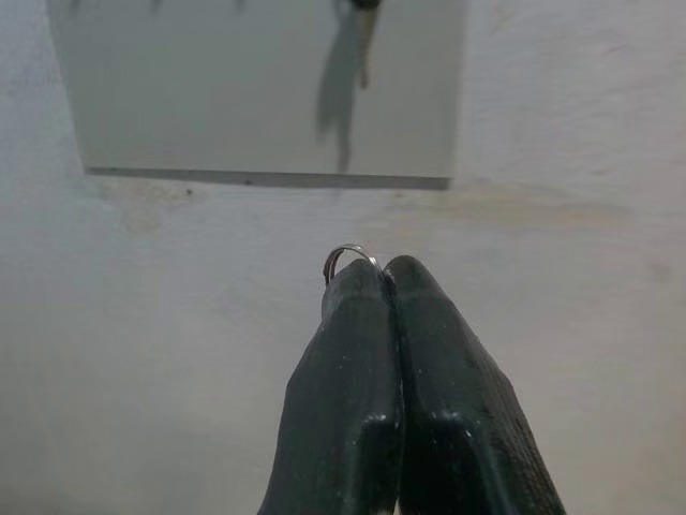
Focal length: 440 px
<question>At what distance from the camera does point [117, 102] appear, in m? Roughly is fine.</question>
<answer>about 0.32 m</answer>
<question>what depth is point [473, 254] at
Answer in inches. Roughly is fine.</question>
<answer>about 12 in</answer>
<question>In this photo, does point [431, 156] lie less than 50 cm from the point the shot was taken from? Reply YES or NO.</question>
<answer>YES</answer>
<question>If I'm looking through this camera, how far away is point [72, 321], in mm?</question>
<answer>about 425 mm</answer>
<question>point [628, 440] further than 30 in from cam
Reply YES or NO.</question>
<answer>NO</answer>
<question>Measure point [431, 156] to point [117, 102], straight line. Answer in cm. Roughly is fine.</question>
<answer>about 23 cm</answer>
